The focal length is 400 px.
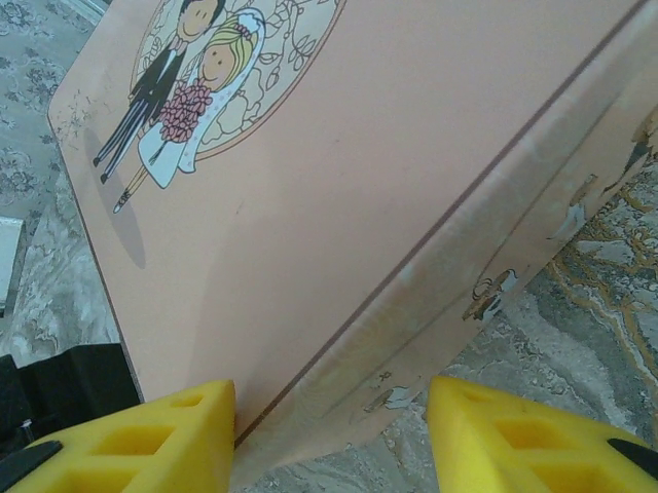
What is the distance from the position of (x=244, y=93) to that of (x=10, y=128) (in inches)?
18.18

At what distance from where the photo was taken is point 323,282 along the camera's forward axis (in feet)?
0.31

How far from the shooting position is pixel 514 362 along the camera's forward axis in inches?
5.61

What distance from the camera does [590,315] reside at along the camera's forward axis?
134 mm

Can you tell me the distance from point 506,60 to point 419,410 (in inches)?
4.96

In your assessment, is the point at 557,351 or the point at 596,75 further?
the point at 557,351

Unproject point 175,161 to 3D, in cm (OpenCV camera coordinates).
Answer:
(-5.6, -3.0, 14.3)

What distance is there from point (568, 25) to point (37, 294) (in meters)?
0.47

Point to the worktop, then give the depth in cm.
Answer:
(607, 277), 13.4 cm

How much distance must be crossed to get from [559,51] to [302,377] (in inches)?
3.37

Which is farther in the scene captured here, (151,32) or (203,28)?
(151,32)

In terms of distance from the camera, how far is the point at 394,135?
0.09 meters

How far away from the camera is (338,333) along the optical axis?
88 mm

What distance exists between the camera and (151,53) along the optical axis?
0.18 metres

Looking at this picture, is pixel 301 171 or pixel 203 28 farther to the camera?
pixel 203 28

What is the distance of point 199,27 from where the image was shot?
15.8 centimetres

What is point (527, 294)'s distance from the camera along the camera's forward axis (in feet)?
0.48

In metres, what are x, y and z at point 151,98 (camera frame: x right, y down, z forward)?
(-0.075, -0.062, 0.166)
